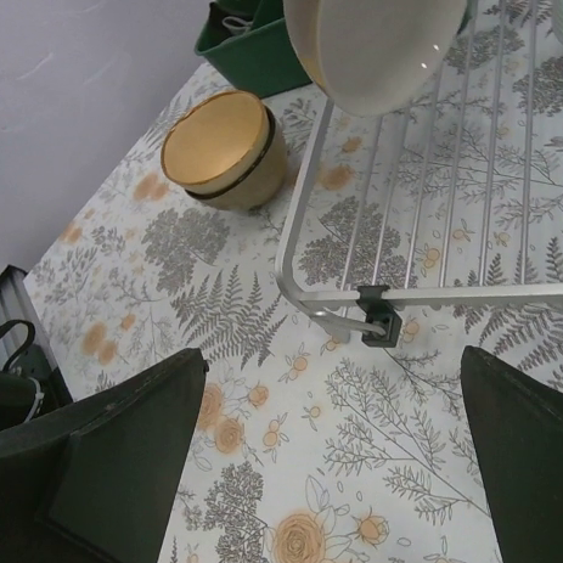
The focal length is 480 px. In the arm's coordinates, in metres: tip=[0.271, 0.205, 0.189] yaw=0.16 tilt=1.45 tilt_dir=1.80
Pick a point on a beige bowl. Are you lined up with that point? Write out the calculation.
Beige bowl: pixel (223, 152)
Going straight down, the gripper lands at: (479, 467)
Gap right in the picture: about -0.168 m
Gap up in the picture: about 0.279 m
Picture right, in the arm's axes = (cos(yaw), sin(yaw)) = (cos(0.16), sin(0.16)) = (0.987, 0.159)
Picture up, in the arm's axes = (-sin(yaw), cos(yaw)) = (-0.159, 0.987)
Move = gap right * picture right + gap up * picture up = -0.168 * (0.987, 0.159) + 0.279 * (-0.159, 0.987) = (-0.210, 0.249) m
Target = tip + move = (0.271, 0.205) + (-0.210, 0.249) = (0.061, 0.454) m
Distance to move = sqrt((-0.210)^2 + 0.249^2) = 0.326 m
Lined up (within 0.02 m)? 0.326 >= 0.02, so no
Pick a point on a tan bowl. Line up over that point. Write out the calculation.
Tan bowl: pixel (258, 185)
Going straight down, the gripper lands at: (479, 467)
Gap right in the picture: about -0.152 m
Gap up in the picture: about 0.259 m
Picture right, in the arm's axes = (cos(yaw), sin(yaw)) = (cos(0.16), sin(0.16)) = (0.987, 0.159)
Picture up, in the arm's axes = (-sin(yaw), cos(yaw)) = (-0.159, 0.987)
Move = gap right * picture right + gap up * picture up = -0.152 * (0.987, 0.159) + 0.259 * (-0.159, 0.987) = (-0.191, 0.231) m
Target = tip + move = (0.271, 0.205) + (-0.191, 0.231) = (0.080, 0.436) m
Distance to move = sqrt((-0.191)^2 + 0.231^2) = 0.300 m
Already lined up (within 0.02 m)? 0.300 >= 0.02, so no
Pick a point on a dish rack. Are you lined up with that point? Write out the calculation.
Dish rack: pixel (426, 179)
Going straight down, the gripper lands at: (479, 467)
Gap right in the picture: about -0.006 m
Gap up in the picture: about 0.229 m
Picture right, in the arm's axes = (cos(yaw), sin(yaw)) = (cos(0.16), sin(0.16)) = (0.987, 0.159)
Picture up, in the arm's axes = (-sin(yaw), cos(yaw)) = (-0.159, 0.987)
Move = gap right * picture right + gap up * picture up = -0.006 * (0.987, 0.159) + 0.229 * (-0.159, 0.987) = (-0.042, 0.225) m
Target = tip + move = (0.271, 0.205) + (-0.042, 0.225) = (0.229, 0.430) m
Distance to move = sqrt((-0.042)^2 + 0.225^2) = 0.229 m
Lined up (within 0.02 m)? 0.229 >= 0.02, so no
